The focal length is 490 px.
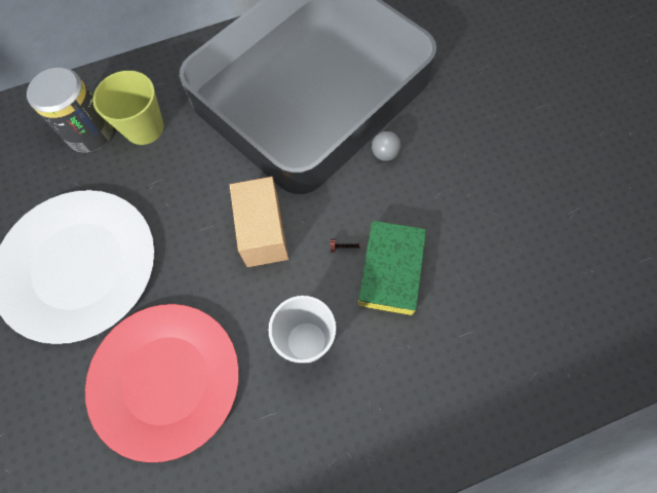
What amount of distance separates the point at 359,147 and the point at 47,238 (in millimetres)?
472

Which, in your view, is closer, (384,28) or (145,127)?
(145,127)

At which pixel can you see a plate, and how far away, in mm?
(161, 383), 630 mm

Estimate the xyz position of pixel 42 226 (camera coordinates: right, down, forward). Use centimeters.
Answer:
(-40.9, -2.9, 70.7)

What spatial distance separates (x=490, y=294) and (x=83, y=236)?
57.5 cm

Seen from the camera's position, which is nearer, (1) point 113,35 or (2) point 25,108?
(2) point 25,108

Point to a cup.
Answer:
(302,329)

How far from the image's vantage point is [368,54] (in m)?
0.813

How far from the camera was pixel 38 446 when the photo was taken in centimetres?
61.1

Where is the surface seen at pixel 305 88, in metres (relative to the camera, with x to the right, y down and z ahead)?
(-0.037, -0.253, 0.791)

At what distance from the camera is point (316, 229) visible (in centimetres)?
70.6

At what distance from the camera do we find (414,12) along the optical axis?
84.7cm

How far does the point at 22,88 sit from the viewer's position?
2.651ft

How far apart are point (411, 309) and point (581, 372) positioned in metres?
0.230

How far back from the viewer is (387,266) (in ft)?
2.140

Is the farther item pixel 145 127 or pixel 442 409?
pixel 145 127

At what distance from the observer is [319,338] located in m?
0.646

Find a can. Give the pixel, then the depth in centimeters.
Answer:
(69,109), 67.0 centimeters

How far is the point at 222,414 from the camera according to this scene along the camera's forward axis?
0.606m

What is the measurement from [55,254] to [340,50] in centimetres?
53.9
